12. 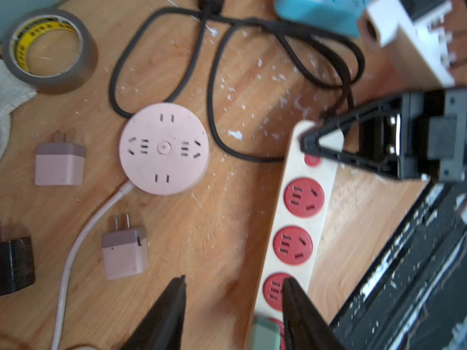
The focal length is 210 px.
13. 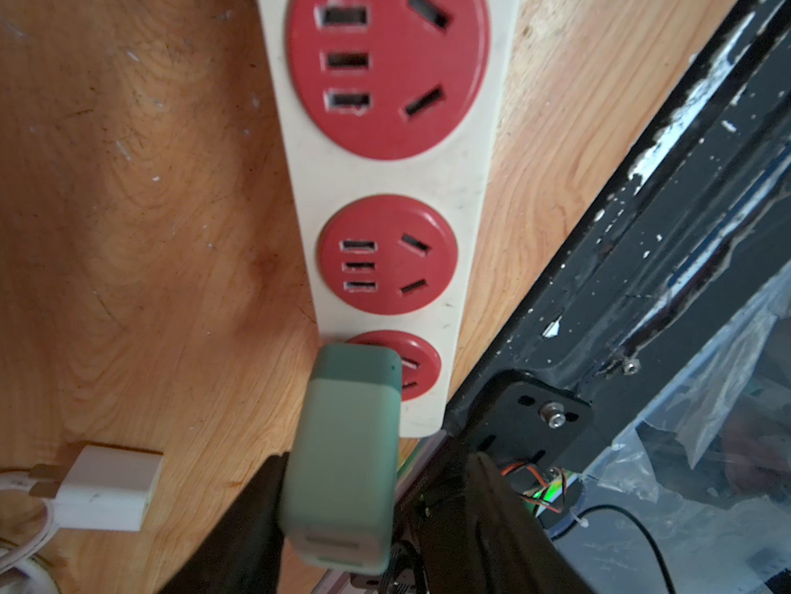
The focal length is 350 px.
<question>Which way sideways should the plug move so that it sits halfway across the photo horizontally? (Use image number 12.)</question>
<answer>right</answer>
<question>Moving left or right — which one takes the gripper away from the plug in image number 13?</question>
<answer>right</answer>
